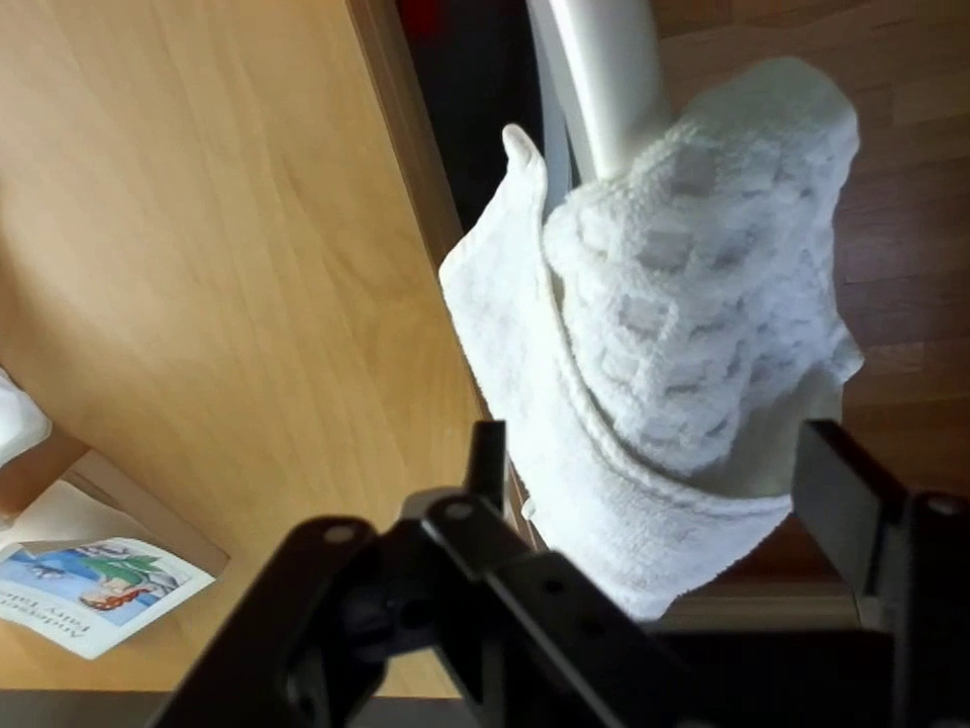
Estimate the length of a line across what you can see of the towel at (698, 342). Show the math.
True span ≈ 13.6 cm
Edges: (484, 397), (835, 308)
Span in pixels = √((835 − 484)² + (397 − 308)²) = 362 px
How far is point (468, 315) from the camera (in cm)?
32.3
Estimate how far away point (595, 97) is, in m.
0.176
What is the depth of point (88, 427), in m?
0.516
